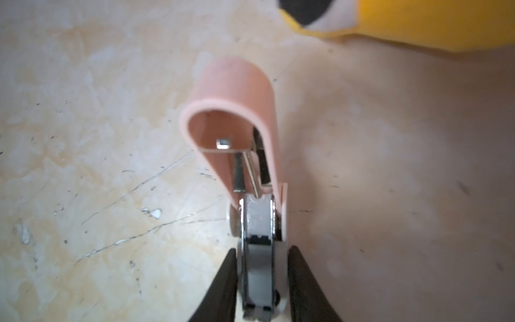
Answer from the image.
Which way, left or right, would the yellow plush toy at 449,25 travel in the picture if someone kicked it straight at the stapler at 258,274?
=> Left
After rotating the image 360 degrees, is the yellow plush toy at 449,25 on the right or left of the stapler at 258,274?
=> Right
